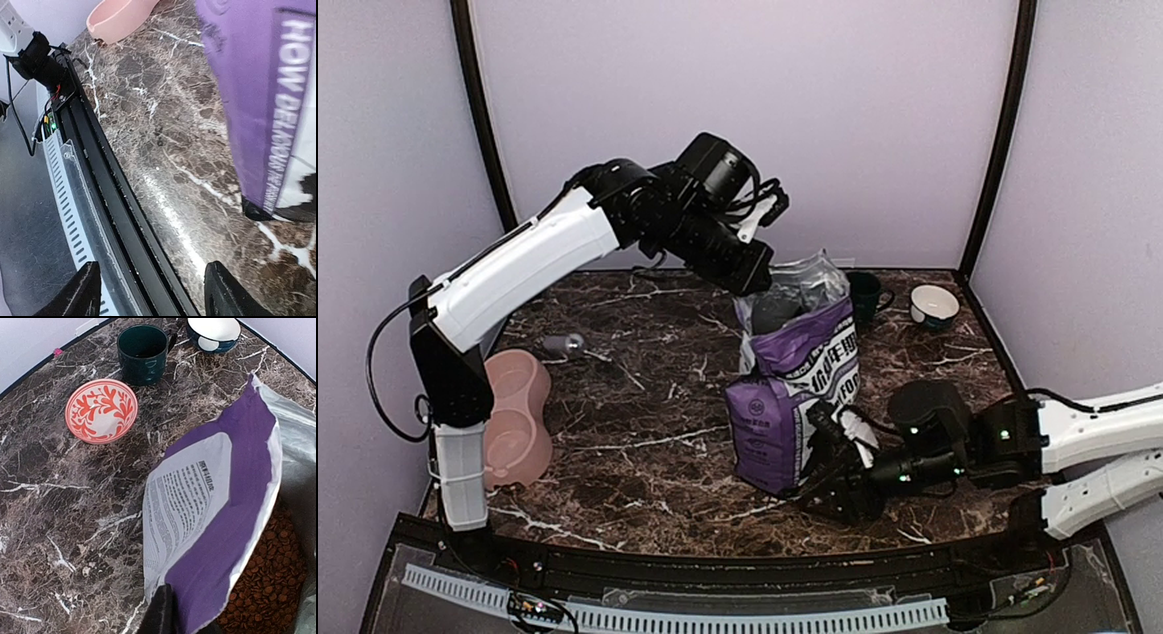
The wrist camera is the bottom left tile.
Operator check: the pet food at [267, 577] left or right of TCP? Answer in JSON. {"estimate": "right"}
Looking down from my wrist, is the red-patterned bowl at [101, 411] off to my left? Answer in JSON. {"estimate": true}
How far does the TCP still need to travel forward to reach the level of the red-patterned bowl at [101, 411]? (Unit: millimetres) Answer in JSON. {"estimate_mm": 342}
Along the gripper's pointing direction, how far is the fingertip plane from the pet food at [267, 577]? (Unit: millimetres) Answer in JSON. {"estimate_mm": 91}
